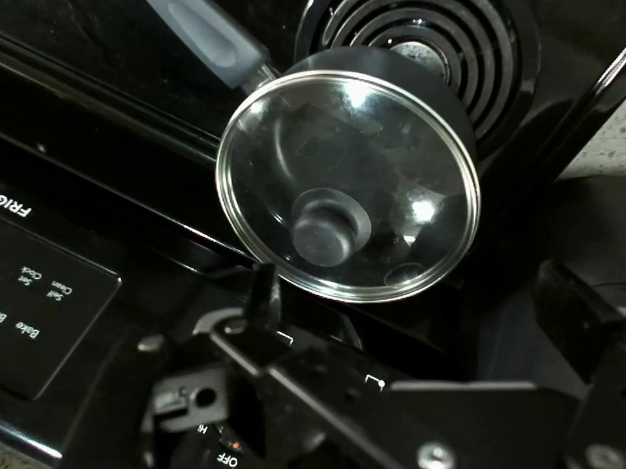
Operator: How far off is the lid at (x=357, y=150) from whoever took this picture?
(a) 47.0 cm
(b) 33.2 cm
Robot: b
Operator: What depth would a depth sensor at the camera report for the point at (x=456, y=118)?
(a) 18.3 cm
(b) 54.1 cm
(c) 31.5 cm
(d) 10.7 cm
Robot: c
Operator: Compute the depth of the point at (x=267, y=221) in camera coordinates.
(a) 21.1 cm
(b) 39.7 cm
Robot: b
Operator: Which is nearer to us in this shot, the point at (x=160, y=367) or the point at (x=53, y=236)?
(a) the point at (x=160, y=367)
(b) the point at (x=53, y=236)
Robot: a
